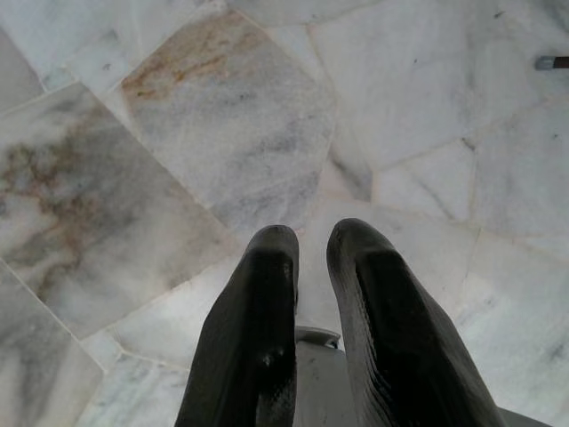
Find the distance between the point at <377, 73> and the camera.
I'd say 0.714 m.
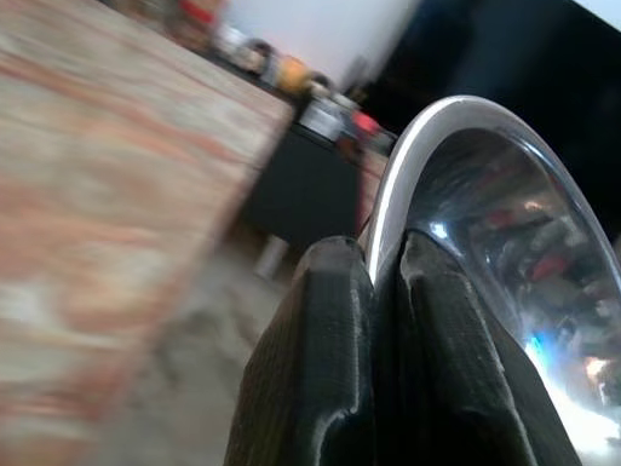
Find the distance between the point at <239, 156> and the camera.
I'd say 0.555 m.
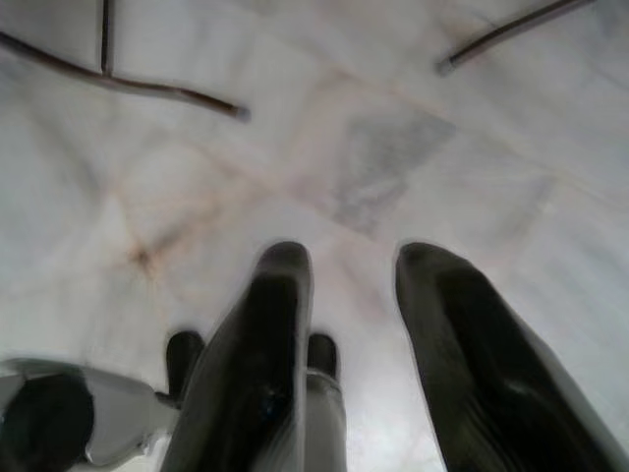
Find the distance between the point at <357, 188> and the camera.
I'd say 0.684 m.
